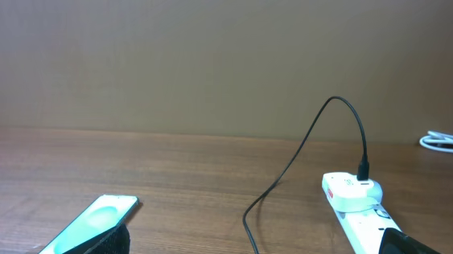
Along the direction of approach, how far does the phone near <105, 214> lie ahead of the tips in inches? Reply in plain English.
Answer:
It's 9.0 inches.
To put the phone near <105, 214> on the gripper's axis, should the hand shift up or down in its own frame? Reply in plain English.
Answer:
It's down in the gripper's frame.
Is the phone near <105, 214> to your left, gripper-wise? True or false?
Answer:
True
